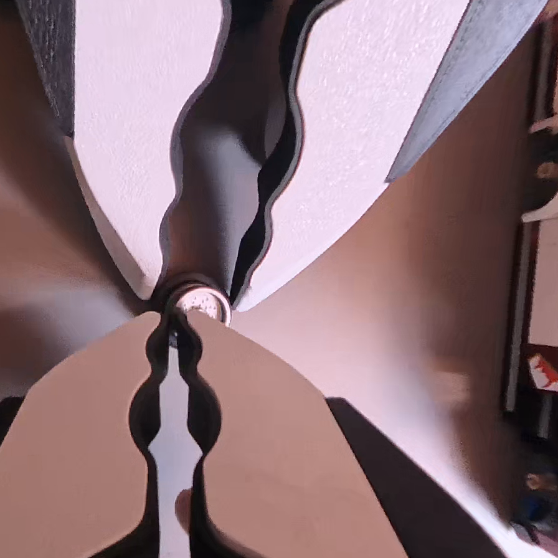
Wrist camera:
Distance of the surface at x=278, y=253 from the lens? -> about 13.2 centimetres
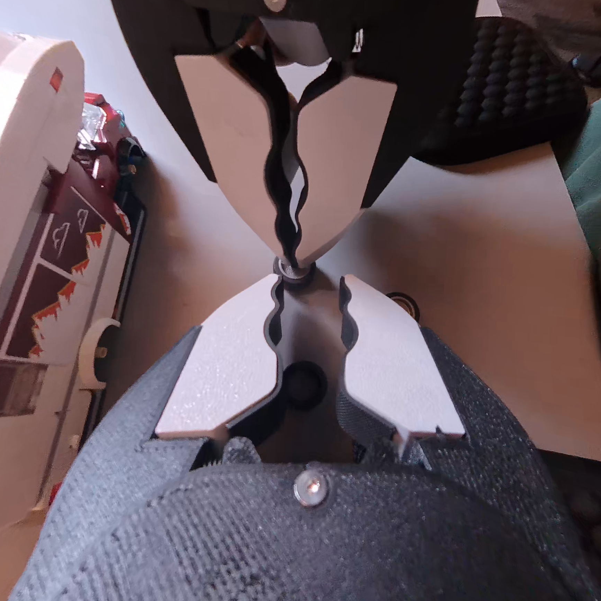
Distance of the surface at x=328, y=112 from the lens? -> about 8.1 centimetres
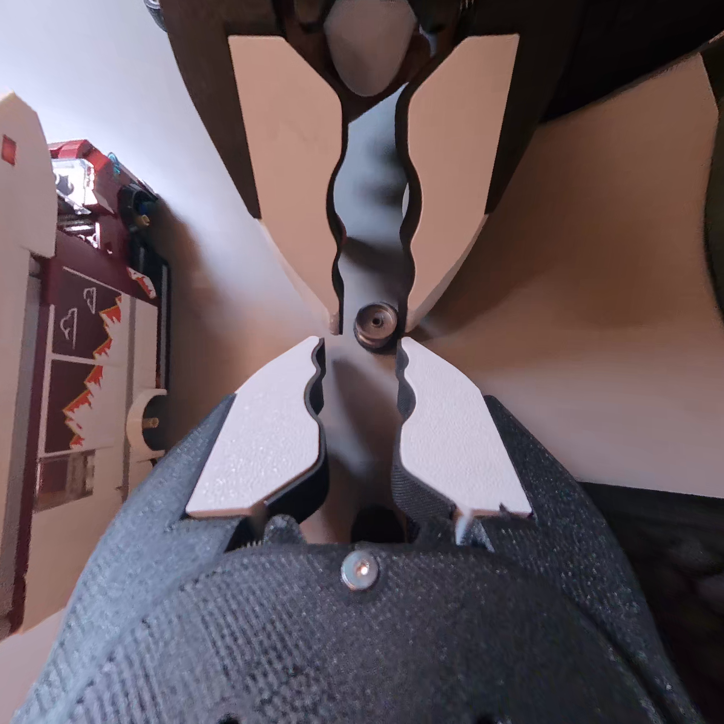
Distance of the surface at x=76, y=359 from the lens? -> about 10.8 centimetres
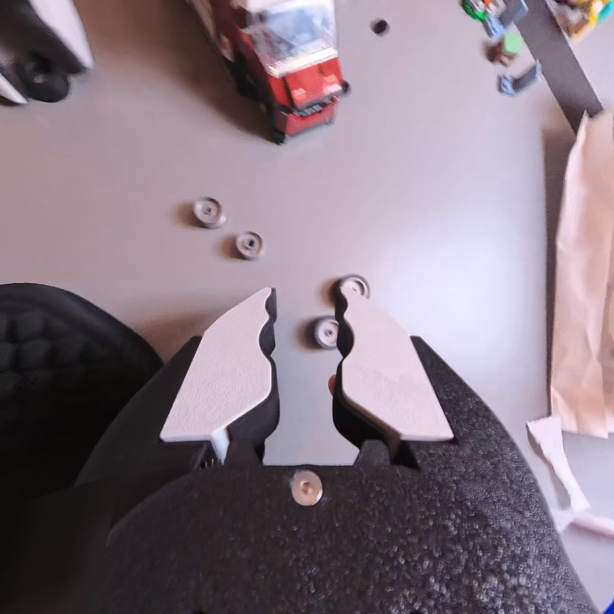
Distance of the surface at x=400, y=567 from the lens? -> about 4.0 centimetres
